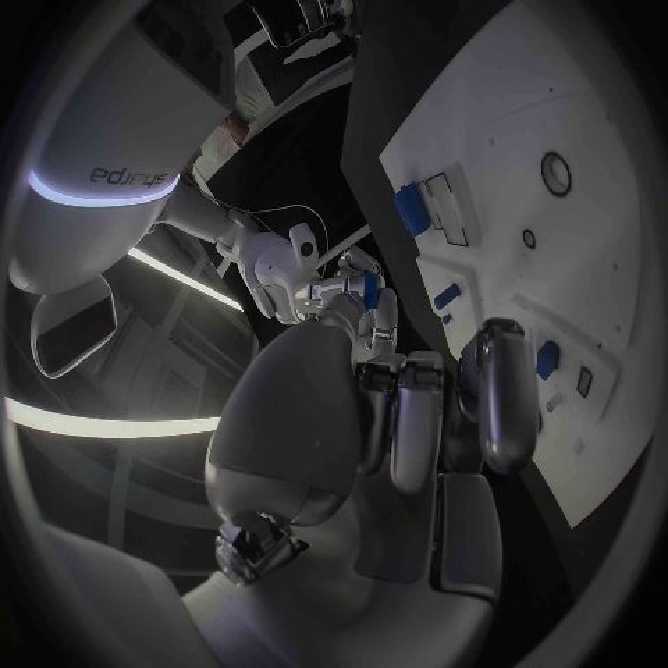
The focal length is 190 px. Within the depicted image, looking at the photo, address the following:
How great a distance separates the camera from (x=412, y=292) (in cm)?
54.5

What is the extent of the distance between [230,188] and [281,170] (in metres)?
0.412

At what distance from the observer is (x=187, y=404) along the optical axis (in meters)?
1.861

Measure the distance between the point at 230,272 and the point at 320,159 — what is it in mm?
981

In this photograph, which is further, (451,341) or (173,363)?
(173,363)

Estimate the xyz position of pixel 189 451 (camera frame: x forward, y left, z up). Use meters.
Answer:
(1.699, 1.756, -1.127)

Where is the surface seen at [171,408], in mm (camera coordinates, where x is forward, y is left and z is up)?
(1667, 1943, -699)

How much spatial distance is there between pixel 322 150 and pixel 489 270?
136.8 cm

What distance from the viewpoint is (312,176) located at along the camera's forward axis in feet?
3.776

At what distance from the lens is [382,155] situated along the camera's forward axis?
0.253 m

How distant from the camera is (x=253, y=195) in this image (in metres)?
1.163

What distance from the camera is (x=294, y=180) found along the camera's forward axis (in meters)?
1.158

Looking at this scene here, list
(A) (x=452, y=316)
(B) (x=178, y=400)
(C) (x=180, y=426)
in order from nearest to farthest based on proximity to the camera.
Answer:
(A) (x=452, y=316), (C) (x=180, y=426), (B) (x=178, y=400)

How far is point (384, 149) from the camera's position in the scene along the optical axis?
0.774 feet

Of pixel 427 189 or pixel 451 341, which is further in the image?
pixel 451 341

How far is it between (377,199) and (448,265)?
27.6 cm

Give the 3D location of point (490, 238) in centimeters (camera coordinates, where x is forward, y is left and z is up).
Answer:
(13.7, -15.1, 7.5)

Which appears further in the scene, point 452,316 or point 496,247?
point 452,316

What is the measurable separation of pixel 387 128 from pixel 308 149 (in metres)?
1.194

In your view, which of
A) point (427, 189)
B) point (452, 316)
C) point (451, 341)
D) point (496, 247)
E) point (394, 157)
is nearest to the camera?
point (496, 247)

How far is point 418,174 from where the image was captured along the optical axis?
19.9 cm

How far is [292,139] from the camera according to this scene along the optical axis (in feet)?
3.391

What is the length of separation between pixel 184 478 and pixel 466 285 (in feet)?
8.741
